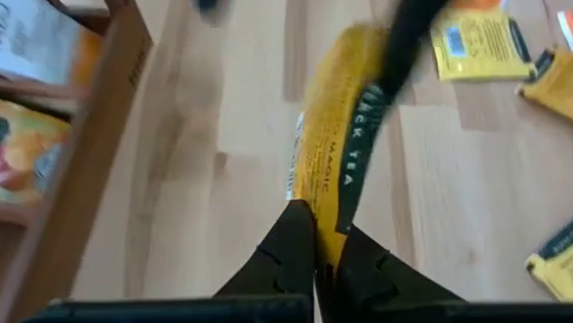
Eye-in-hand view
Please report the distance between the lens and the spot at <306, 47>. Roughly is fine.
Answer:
31cm
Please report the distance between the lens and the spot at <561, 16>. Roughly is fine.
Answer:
33cm
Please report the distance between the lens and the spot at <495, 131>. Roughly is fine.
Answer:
28cm
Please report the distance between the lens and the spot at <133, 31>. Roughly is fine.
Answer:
28cm
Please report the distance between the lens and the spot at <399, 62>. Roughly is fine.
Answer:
8cm
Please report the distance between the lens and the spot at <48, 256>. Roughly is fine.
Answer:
21cm
